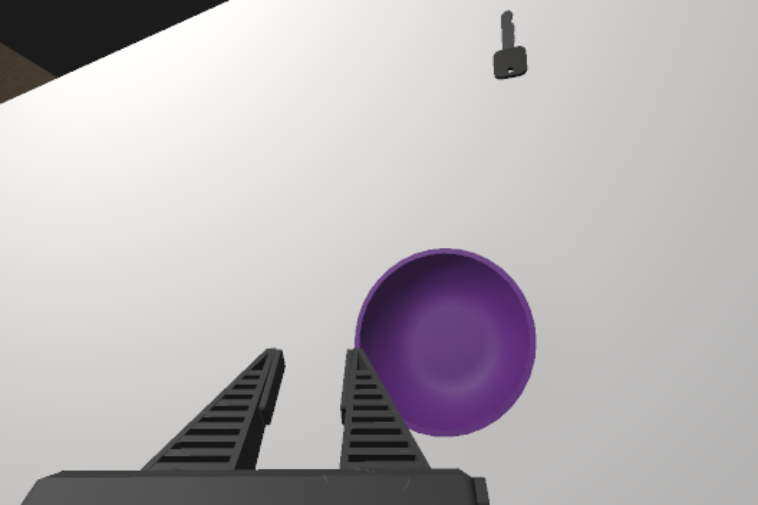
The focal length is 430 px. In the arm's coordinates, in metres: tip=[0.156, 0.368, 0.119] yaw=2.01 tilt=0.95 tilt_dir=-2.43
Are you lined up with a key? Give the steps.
Key: pixel (508, 52)
Spot straight below the gripper: (424, 369)
Offset right in the image ≈ 0.060 m
Offset up in the image ≈ 0.201 m
Image right, in the arm's axes = (cos(yaw), sin(yaw)) = (cos(2.01), sin(2.01)) = (-0.425, 0.905)
Image up, in the arm's axes = (-sin(yaw), cos(yaw)) = (-0.905, -0.425)
Move = offset right × image right + offset up × image up = 0.060 × (-0.425, 0.905) + 0.201 × (-0.905, -0.425) = (-0.207, -0.031) m
New position = tip + move = (0.156, 0.368) + (-0.207, -0.031) = (-0.051, 0.337) m
Length of the move = √((-0.207)² + (-0.031)²) = 0.209 m
Lined up (within 0.02 m)? 0.209 ≥ 0.02, so no
